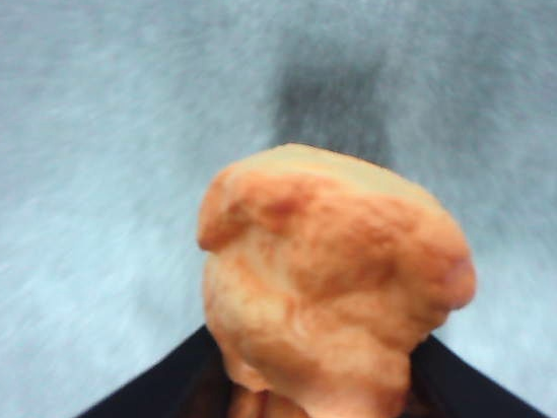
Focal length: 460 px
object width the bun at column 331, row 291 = 4.6 centimeters
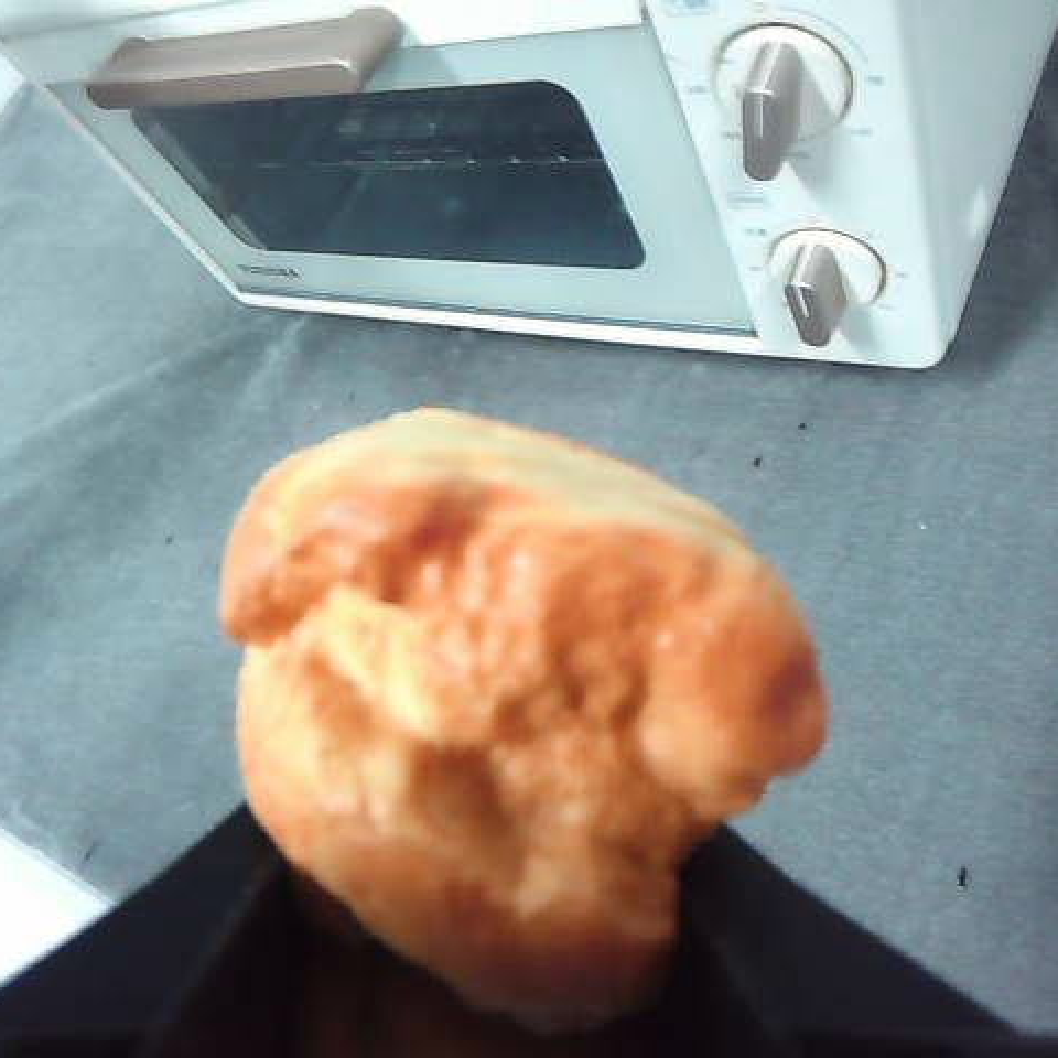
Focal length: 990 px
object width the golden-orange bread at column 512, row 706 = 4.8 centimeters
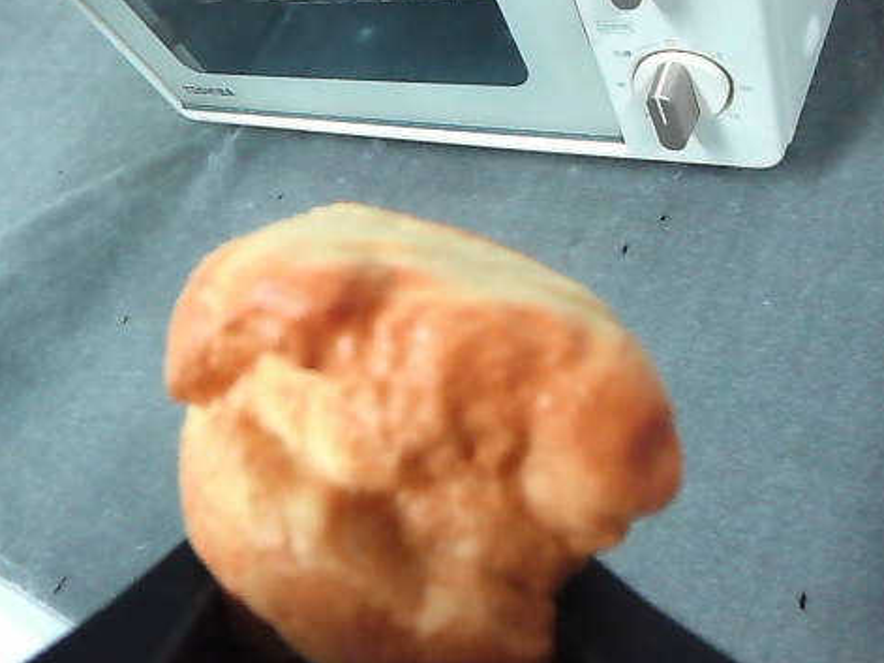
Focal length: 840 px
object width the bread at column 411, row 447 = 4.8 centimeters
